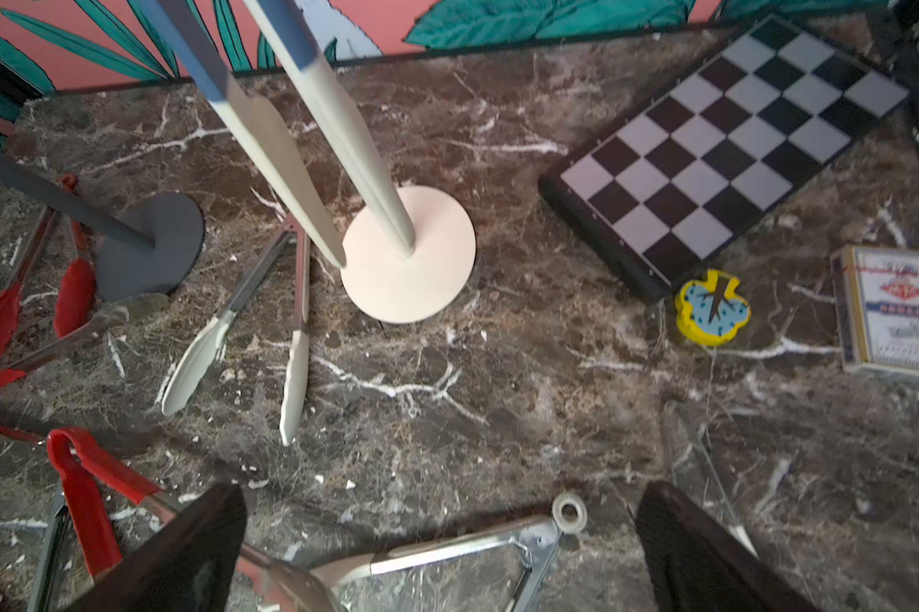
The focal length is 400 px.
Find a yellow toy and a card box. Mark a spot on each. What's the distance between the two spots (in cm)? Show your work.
Yellow toy: at (711, 310), depth ≈ 31.4 cm
Card box: at (897, 314), depth ≈ 28.6 cm
Difference in the image plane ≈ 11.6 cm
Depth difference = 31.4 - 28.6 = 2.8 cm
Distance = √(difference in the image plane² + depth difference²) = √(11.6² + 2.8²) = 11.9 cm
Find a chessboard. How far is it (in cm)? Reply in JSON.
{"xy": [725, 143], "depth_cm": 34.6}
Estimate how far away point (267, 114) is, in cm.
16.5
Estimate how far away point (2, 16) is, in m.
0.542
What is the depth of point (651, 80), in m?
0.419
